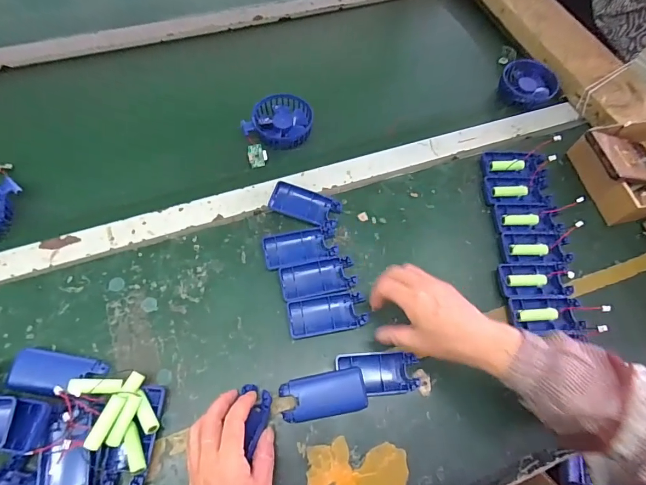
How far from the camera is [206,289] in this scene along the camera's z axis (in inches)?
18.75

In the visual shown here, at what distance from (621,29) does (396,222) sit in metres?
0.873

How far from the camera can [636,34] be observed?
0.895 meters

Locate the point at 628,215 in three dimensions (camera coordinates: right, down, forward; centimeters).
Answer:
(41.4, -3.6, 52.0)

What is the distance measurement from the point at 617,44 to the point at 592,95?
1.738 feet

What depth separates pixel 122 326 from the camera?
452mm

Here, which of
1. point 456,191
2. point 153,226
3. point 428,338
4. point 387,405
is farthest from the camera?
point 456,191

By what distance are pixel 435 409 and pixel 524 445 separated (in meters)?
0.103

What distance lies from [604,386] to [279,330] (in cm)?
32.0

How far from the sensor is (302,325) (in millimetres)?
464

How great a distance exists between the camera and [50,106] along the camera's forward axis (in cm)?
71.7

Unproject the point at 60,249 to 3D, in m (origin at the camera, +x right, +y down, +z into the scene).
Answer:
(-0.328, 0.009, 0.480)

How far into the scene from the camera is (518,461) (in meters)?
0.422

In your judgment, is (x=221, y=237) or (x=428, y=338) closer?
(x=428, y=338)

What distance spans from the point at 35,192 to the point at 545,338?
0.905 metres

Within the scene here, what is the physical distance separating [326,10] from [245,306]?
60.0 centimetres

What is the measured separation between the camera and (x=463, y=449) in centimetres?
42.3

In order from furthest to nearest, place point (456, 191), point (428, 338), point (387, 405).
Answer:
point (456, 191) → point (387, 405) → point (428, 338)

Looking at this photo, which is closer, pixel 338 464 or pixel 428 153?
pixel 338 464

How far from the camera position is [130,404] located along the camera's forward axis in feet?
1.289

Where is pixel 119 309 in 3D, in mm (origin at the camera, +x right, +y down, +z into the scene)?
(-243, 79, 459)

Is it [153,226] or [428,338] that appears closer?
[428,338]

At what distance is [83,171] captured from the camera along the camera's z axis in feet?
2.633
